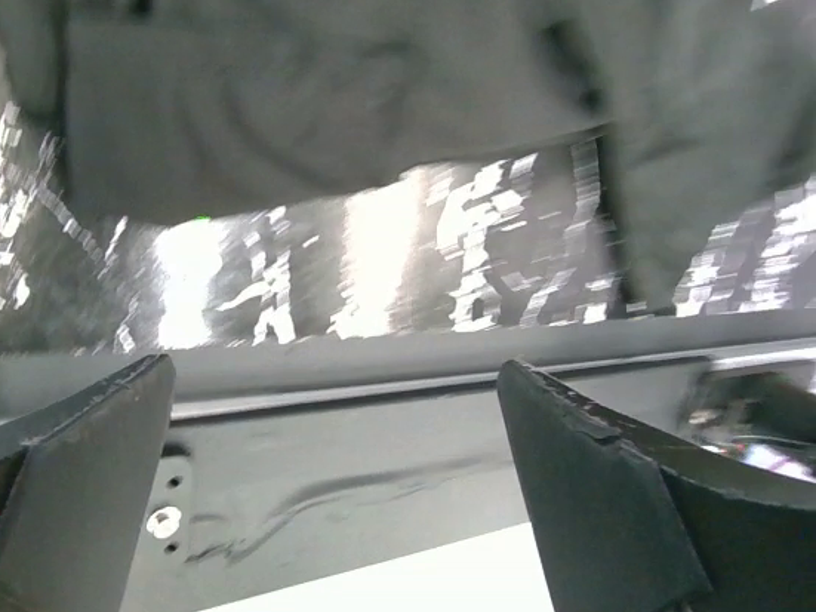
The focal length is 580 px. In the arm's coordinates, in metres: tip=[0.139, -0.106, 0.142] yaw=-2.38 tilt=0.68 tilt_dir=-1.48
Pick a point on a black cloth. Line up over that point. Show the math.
Black cloth: pixel (225, 74)
Spot straight below the gripper: (207, 246)
Error right in the picture ~ 0.012 m
Error up in the picture ~ 0.073 m
Picture right, in the arm's axes = (cos(yaw), sin(yaw)) = (cos(-2.38), sin(-2.38)) = (-0.724, -0.690)
Picture up, in the arm's axes = (-sin(yaw), cos(yaw)) = (0.690, -0.724)
Move = error right * picture right + error up * picture up = 0.012 * (-0.724, -0.690) + 0.073 * (0.690, -0.724) = (0.042, -0.061) m
Target = tip + move = (0.139, -0.106) + (0.042, -0.061) = (0.181, -0.167) m
Length of the move = sqrt(0.042**2 + (-0.061)**2) = 0.074 m
Lined up to begin with (within 0.02 m)? 0.074 >= 0.02, so no
